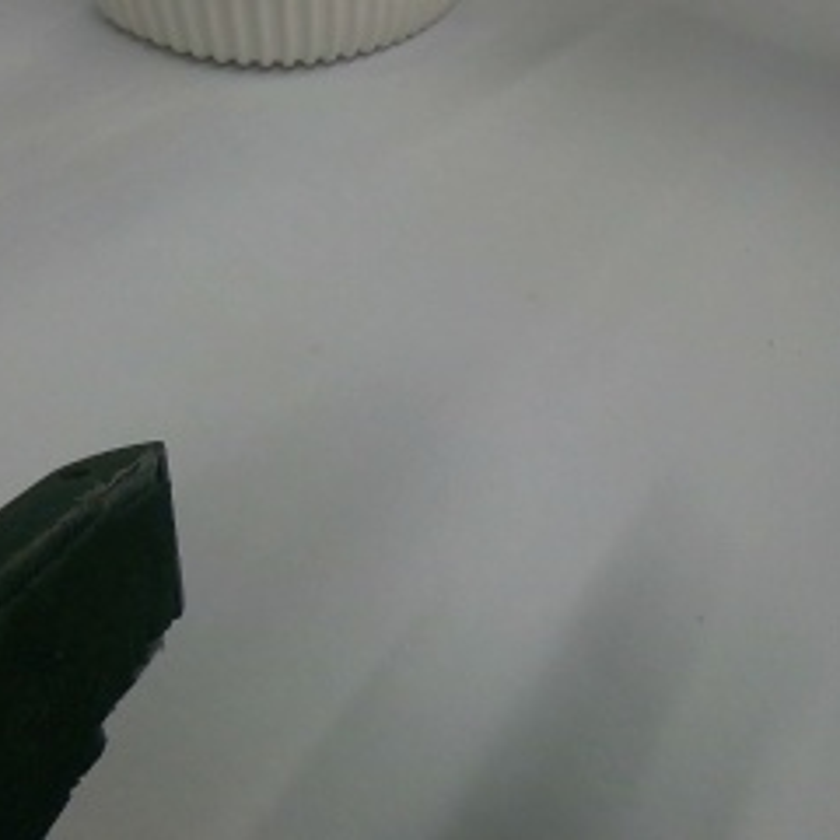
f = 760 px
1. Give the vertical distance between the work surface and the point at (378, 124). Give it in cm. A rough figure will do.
0 cm
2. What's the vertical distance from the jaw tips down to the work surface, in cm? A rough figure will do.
5 cm
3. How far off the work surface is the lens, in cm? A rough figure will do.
14 cm
